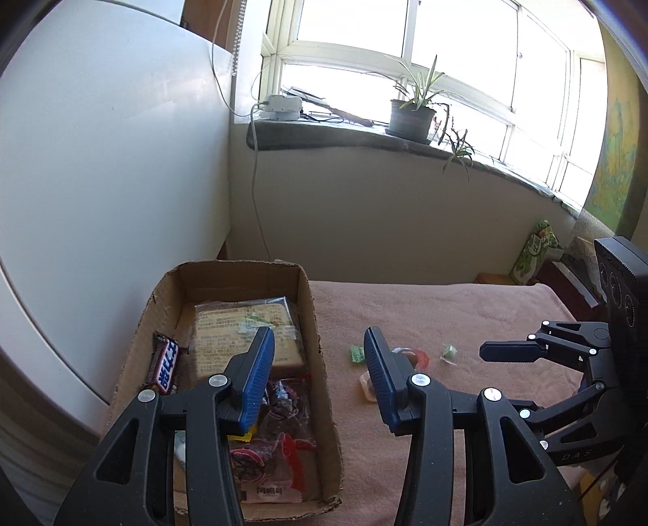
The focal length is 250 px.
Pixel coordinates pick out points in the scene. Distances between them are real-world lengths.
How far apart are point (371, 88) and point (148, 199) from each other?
1.323m

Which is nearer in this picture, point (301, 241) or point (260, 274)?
point (260, 274)

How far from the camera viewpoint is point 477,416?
0.191ft

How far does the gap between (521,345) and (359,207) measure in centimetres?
61.3

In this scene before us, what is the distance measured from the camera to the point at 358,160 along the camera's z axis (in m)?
0.627

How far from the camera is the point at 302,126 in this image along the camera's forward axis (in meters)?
0.571

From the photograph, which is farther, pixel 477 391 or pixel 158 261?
pixel 158 261

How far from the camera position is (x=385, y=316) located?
326 millimetres

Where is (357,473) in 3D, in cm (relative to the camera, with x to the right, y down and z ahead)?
(3.4, 18.0, 16.1)

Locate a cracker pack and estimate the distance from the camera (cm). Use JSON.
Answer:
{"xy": [243, 335], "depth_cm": 22.9}

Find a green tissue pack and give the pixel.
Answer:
[534,251]

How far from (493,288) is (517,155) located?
5.669ft

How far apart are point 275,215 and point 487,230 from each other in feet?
2.509

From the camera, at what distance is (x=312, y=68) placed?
102.3 cm

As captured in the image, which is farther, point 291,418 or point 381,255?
point 381,255

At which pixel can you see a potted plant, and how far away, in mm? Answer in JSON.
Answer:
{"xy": [410, 119], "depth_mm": 592}

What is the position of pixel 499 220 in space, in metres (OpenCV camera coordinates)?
(0.691, -0.183, 0.758)

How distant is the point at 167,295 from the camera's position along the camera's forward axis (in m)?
0.255

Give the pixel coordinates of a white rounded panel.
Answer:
(101, 181)

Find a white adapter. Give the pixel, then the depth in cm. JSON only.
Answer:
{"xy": [282, 105], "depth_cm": 58.3}

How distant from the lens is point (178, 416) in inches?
2.30

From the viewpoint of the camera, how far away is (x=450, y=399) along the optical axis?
0.064 metres
